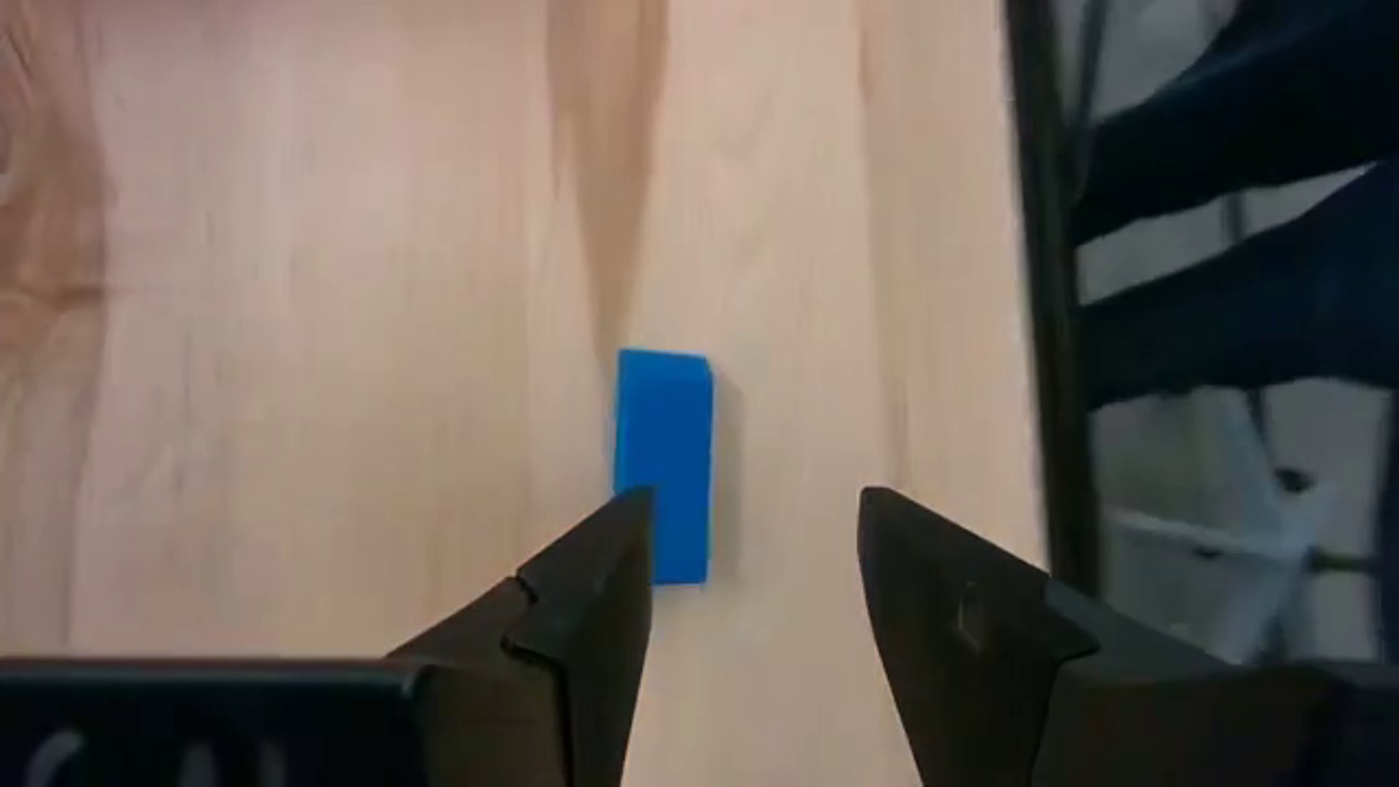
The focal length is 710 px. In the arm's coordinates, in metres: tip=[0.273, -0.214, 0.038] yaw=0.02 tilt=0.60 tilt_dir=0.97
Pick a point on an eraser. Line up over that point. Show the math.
Eraser: at (663, 464)
Going straight down, the gripper lands at: (694, 516)
Offset right in the picture ≈ -0.007 m
Offset up in the picture ≈ 0.010 m
Picture right, in the arm's axes = (cos(yaw), sin(yaw)) = (cos(0.02), sin(0.02)) = (1.000, 0.020)
Picture up, in the arm's axes = (-sin(yaw), cos(yaw)) = (-0.020, 1.000)
Move = offset right × picture right + offset up × picture up = -0.007 × (1.000, 0.020) + 0.010 × (-0.020, 1.000) = (-0.007, 0.010) m
New position = tip + move = (0.273, -0.214) + (-0.007, 0.010) = (0.266, -0.204) m
Distance to move = √((-0.007)² + 0.010²) = 0.012 m
Lined up before moving (within 0.02 m)? 0.012 < 0.02, so yes
